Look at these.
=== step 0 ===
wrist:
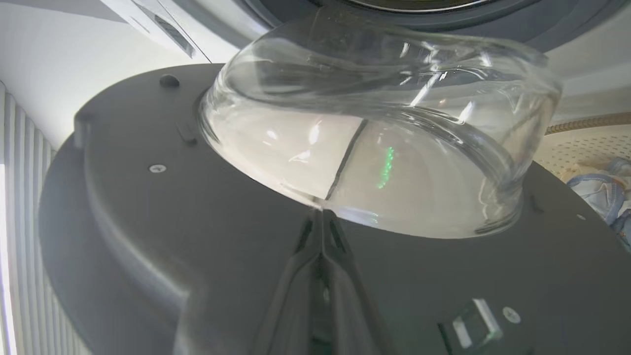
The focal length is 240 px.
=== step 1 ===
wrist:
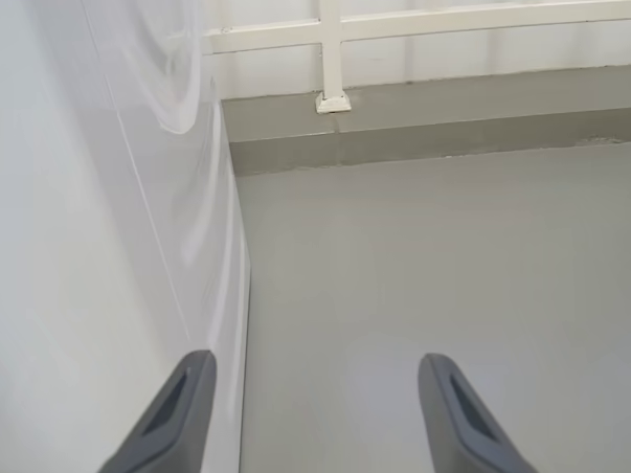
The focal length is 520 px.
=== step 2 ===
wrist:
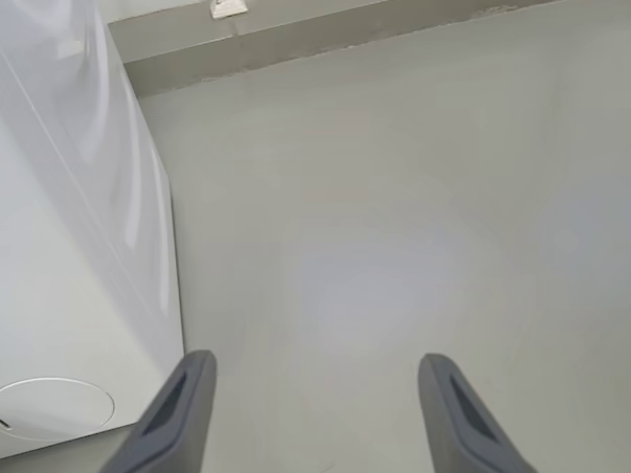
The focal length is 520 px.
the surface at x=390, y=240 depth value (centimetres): 64
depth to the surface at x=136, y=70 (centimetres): 95
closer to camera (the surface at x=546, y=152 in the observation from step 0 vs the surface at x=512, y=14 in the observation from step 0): surface at x=512, y=14 in the observation from step 0
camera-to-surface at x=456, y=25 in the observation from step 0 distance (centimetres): 31
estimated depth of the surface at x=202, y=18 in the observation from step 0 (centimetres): 28
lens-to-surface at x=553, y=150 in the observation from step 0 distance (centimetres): 39
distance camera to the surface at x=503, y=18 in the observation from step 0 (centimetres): 27
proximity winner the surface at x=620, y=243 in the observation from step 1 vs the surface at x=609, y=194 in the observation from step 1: surface at x=620, y=243 in the observation from step 1
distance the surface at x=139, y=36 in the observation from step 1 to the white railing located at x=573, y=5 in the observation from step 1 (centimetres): 90
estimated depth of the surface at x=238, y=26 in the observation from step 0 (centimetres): 28
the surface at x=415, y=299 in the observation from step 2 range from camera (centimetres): 57
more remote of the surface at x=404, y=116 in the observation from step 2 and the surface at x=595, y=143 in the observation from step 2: surface at x=404, y=116 in the observation from step 2
